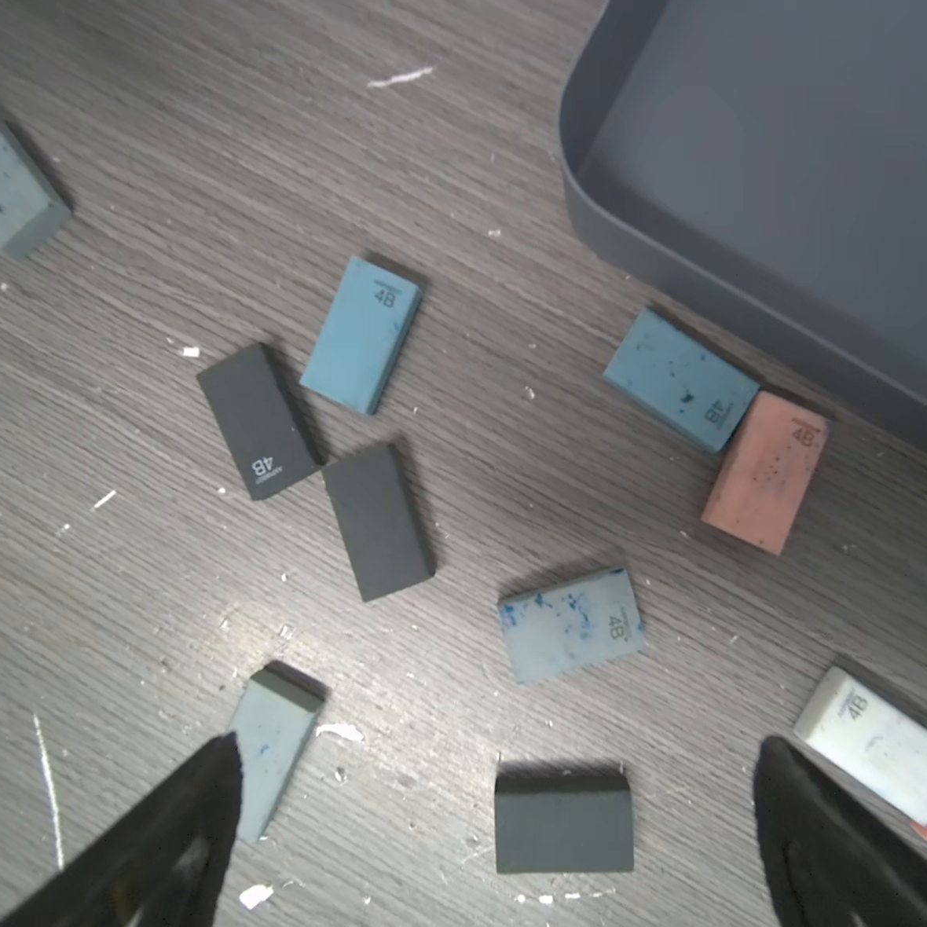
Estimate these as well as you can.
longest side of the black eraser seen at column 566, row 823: 4.5 cm.
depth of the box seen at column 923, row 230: 17.5 cm.
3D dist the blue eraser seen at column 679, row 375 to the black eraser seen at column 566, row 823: 13.8 cm.
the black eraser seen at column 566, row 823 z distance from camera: 16.9 cm.
